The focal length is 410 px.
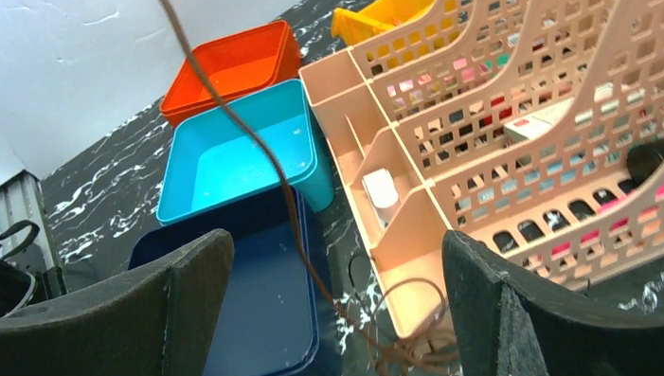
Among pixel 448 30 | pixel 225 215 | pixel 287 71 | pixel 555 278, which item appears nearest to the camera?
pixel 555 278

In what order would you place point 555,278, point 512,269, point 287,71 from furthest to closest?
1. point 287,71
2. point 555,278
3. point 512,269

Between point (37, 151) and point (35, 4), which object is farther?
point (37, 151)

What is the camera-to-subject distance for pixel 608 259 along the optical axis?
28.7 cm

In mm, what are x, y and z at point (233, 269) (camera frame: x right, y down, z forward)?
(-102, 85, 436)

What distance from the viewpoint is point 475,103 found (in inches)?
15.01

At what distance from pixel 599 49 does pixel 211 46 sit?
2.021 ft

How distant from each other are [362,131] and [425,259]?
6.51 inches

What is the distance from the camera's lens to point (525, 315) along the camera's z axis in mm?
76

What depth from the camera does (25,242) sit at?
0.557 metres

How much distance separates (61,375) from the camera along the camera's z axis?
64 millimetres

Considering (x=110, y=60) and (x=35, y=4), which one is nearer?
(x=35, y=4)

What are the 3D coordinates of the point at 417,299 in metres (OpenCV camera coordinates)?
(0.072, 0.094, 0.340)

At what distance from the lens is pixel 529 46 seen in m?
0.336

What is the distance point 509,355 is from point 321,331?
9.45 inches

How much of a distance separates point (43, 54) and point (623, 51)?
79.1 centimetres

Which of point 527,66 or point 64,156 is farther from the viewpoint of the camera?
point 64,156

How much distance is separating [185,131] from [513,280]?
532 millimetres

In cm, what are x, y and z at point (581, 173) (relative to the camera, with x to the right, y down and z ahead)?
(21.5, -1.2, 34.1)

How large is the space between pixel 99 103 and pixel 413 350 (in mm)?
714

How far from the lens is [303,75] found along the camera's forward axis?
1.593 feet

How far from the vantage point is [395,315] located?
31.3cm

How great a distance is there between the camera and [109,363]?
76mm
